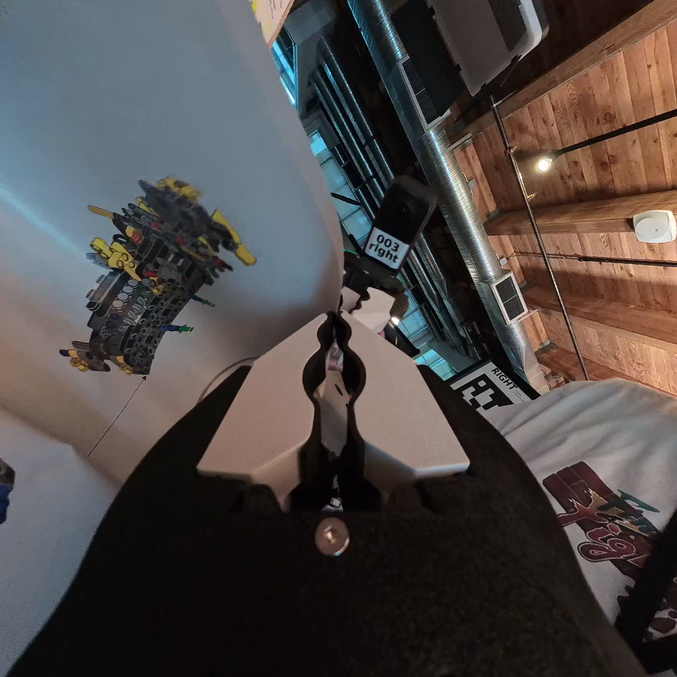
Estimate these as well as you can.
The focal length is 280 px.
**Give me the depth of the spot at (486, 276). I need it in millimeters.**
3885

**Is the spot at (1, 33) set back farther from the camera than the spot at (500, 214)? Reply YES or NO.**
NO

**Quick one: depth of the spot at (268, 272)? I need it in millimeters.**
140

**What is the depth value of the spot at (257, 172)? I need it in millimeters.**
112

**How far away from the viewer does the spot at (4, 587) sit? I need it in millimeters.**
76

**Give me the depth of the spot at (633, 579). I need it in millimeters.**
233

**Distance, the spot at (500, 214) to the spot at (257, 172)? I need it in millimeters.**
4999

